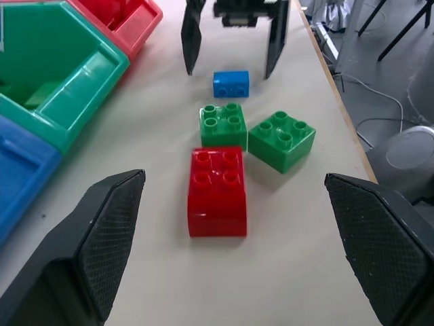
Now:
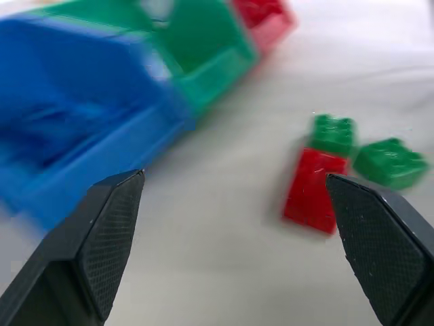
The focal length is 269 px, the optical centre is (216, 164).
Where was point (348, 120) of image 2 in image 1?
[231, 106]
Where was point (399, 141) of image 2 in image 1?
[284, 114]
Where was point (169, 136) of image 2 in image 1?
[35, 183]
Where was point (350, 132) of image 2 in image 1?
[237, 118]
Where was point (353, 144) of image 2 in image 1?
[242, 130]
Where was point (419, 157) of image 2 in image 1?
[305, 125]
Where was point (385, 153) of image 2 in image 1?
[274, 131]
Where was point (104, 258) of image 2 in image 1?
on the gripper
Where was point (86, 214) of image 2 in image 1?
on the gripper
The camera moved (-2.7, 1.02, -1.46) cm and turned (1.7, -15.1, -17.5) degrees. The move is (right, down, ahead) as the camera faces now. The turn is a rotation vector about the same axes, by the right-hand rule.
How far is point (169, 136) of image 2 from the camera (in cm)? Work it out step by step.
Same point in image 1: (35, 183)
Lens distortion: small
With the camera's turn undone = (35, 183) rotated by (-1.7, 15.1, 17.5) degrees = (125, 150)
Parallax in x = 125 - 169 = -44 px
Pixels from centre = 125 - 216 = -91 px
Depth = (focal length * move right - pixels from centre * move ahead) / parallax = (269 * (-2.7) - (-91) * (-1.46)) / (-44) = (-726.3 - 132.86) / (-44) = -859.16 / (-44) = 19.5 cm
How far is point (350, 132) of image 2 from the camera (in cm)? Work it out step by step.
Same point in image 1: (237, 118)
Lens distortion: small
With the camera's turn undone = (237, 118) rotated by (-1.7, 15.1, 17.5) degrees = (323, 144)
Parallax in x = 323 - 350 = -27 px
Pixels from centre = 323 - 216 = 107 px
Depth = (focal length * move right - pixels from centre * move ahead) / parallax = (269 * (-2.7) - 107 * (-1.46)) / (-27) = (-726.3 - (-156.22)) / (-27) = -570.08 / (-27) = 21.1 cm
